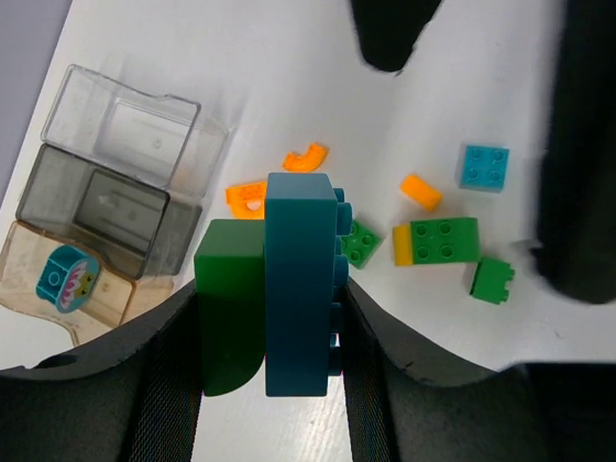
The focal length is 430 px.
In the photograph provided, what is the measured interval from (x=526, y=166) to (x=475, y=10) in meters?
0.14

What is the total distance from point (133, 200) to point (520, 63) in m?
0.38

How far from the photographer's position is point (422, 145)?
370 mm

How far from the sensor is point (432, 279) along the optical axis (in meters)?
0.36

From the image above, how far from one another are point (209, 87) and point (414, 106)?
0.672 ft

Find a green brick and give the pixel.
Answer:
(230, 295)

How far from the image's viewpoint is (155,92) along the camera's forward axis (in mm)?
454

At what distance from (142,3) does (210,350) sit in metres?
0.48

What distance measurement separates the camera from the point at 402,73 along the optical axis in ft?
1.25

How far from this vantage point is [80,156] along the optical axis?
1.328ft

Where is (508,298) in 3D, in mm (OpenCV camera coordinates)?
(156, 53, 339)

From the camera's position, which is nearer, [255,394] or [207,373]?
[207,373]

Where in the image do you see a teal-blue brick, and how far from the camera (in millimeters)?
(299, 284), 119 millimeters

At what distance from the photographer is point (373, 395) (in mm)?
83

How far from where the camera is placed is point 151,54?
18.12 inches

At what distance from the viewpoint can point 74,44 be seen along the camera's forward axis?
0.49 metres

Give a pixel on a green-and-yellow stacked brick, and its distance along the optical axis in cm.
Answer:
(437,240), 30.5 cm

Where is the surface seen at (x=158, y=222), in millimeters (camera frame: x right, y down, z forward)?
(-126, -7, 361)

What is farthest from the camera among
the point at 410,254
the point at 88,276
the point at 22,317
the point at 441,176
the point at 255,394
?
the point at 22,317

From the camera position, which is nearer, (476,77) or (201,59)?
(476,77)
